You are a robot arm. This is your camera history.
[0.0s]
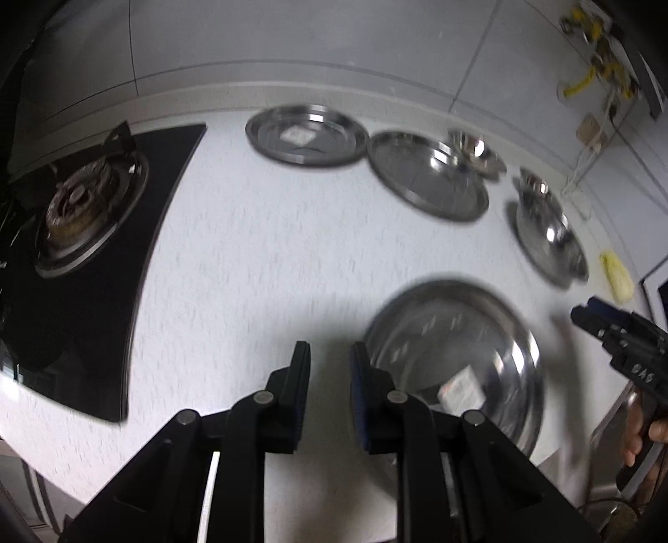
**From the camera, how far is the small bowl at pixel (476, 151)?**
About 37.6 cm

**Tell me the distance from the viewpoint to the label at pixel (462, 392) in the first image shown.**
About 18.4 cm

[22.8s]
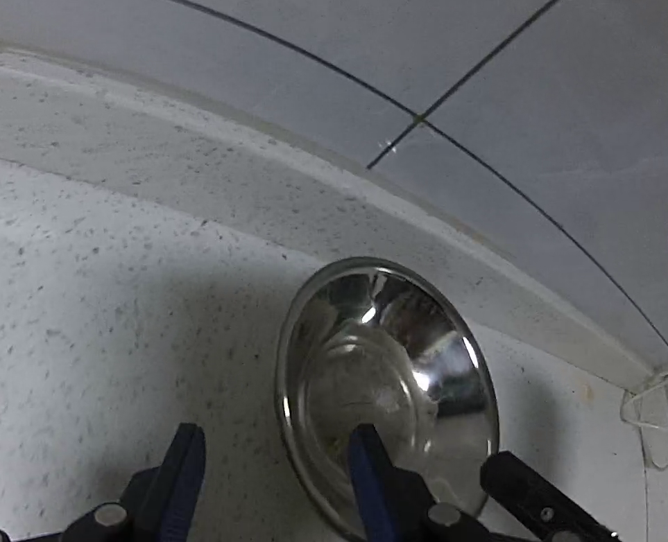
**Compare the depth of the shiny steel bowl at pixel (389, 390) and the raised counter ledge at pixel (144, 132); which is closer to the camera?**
The raised counter ledge

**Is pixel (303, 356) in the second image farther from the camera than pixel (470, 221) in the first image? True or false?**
False

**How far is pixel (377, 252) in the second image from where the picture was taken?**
About 19.7 cm

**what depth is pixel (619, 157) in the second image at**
About 14.6 cm

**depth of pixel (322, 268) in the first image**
About 21.7 cm

